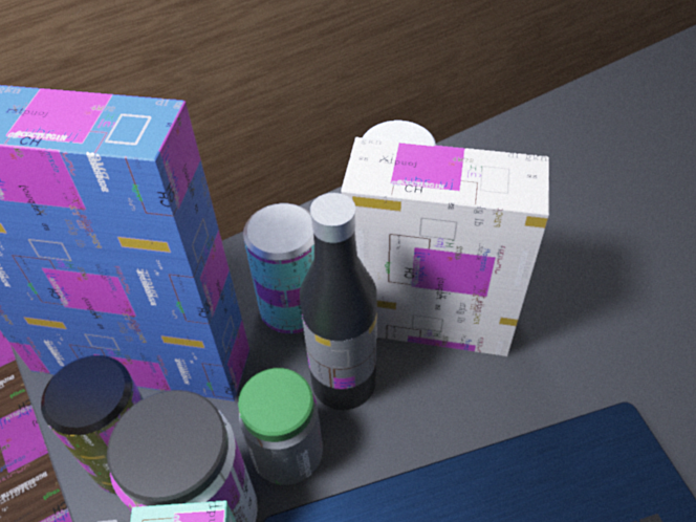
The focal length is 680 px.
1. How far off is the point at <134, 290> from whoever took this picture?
It's about 50.4 cm away.
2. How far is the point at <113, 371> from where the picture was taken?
I'd say 50.3 cm.
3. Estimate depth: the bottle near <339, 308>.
It's 49.8 cm away.
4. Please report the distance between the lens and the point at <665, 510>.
53.7 cm or so.
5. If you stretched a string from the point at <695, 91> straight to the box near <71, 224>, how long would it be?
Best guess: 79.5 cm.
